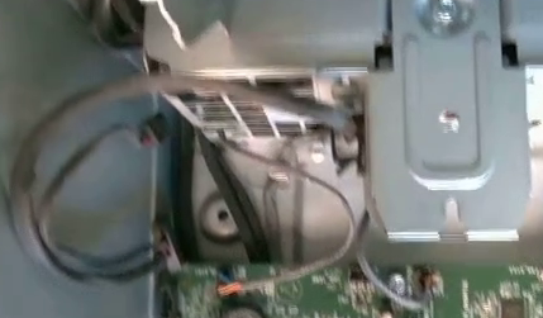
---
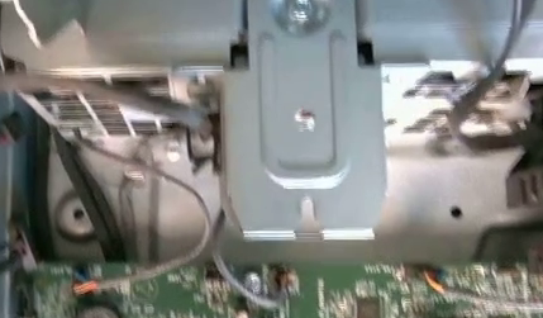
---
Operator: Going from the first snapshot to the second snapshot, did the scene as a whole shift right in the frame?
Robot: No
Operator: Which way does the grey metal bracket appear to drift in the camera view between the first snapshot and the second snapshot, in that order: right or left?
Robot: Left
